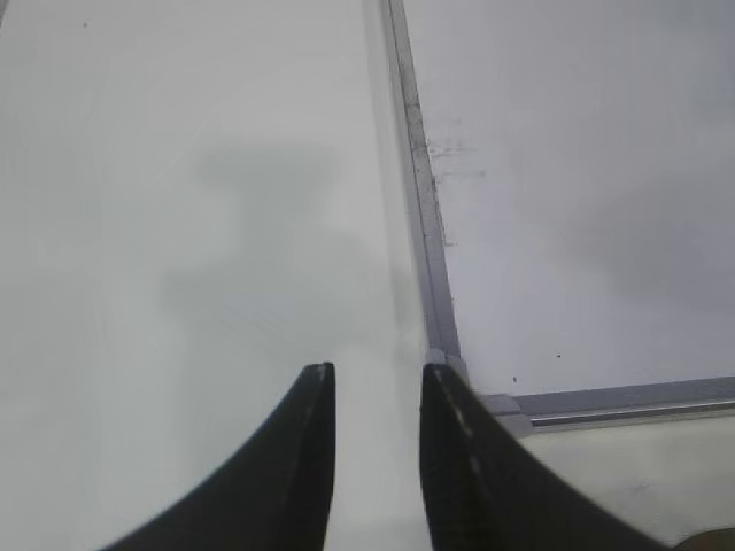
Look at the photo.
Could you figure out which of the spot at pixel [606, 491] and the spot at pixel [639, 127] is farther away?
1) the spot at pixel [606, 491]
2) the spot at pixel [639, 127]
2) the spot at pixel [639, 127]
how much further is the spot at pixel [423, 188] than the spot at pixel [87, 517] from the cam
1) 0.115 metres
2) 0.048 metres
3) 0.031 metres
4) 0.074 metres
4) 0.074 metres
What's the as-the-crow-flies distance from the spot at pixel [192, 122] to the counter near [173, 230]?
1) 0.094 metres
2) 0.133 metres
1) 0.094 metres
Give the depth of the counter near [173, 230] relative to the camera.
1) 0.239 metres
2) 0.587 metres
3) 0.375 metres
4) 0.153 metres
3) 0.375 metres
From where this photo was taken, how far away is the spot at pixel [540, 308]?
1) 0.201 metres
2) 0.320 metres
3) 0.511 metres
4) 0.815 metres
2) 0.320 metres
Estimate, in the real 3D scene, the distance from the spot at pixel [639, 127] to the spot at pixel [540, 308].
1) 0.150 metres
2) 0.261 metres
1) 0.150 metres
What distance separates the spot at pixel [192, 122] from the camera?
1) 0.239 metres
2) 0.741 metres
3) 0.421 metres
3) 0.421 metres
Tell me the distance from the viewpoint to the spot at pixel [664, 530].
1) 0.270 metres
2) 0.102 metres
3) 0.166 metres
1) 0.270 metres
